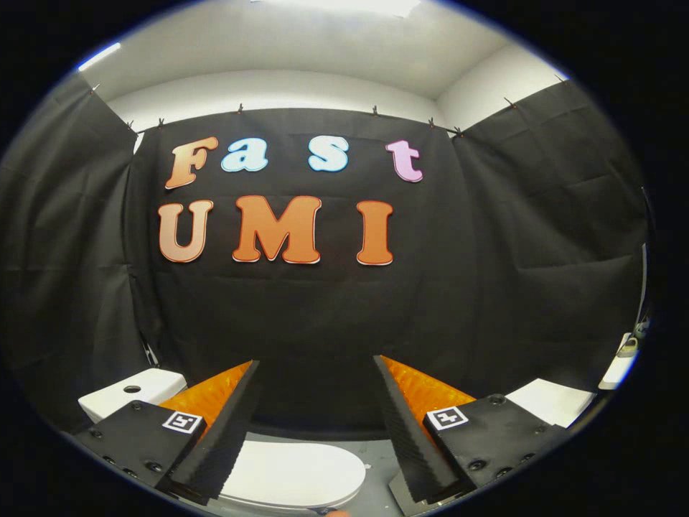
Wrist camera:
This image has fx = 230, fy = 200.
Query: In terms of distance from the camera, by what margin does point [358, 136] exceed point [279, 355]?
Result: That's about 277 mm.
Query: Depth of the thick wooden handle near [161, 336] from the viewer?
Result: This image doesn't seem to have a thick wooden handle in it.
